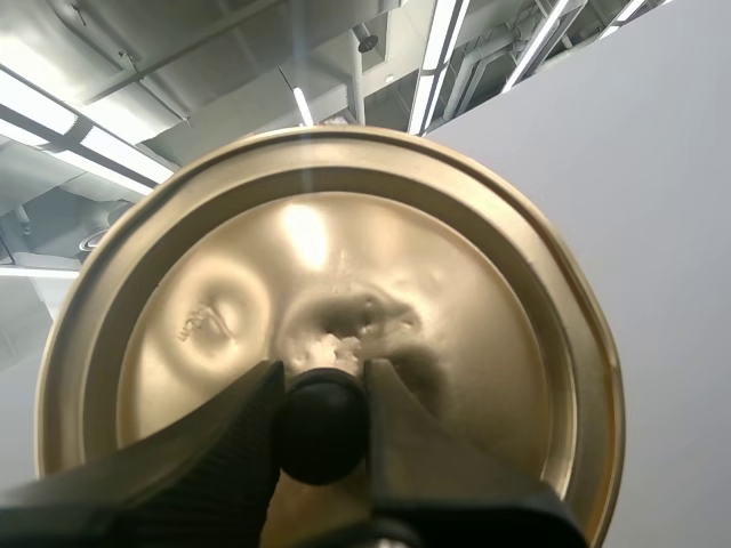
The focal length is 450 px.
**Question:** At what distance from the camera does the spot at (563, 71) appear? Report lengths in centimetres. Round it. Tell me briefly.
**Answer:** It's 41 cm away.

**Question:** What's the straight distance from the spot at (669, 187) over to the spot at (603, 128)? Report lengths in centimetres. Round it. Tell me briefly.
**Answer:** Straight line: 8 cm.

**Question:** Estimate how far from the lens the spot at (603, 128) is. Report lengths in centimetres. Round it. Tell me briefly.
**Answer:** Approximately 40 cm.

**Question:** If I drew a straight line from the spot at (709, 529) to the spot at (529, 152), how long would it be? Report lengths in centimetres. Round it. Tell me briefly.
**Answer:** Approximately 34 cm.

